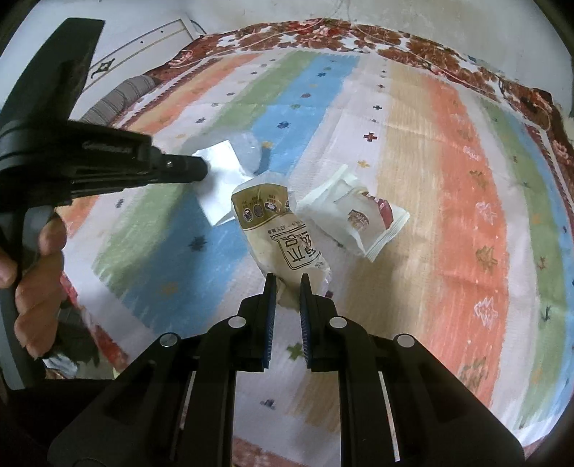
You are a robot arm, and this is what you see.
Input: How far does the camera sit from point (157,120)?
Output: 17.3 in
Input: Between point (410,146) and point (216,162), what's closest to the camera?
Output: Point (216,162)
Input: Can you tell how far point (220,284) is from the camera?
Output: 8.3 in
Input: Please report the distance between the lens and point (327,141).
Output: 11.8 in
Input: Looking at this photo, would you say point (365,48) is nearer to the camera than point (277,368)?
Output: No
Input: Point (157,120) is how far from point (365,48)?
Output: 27.7 in
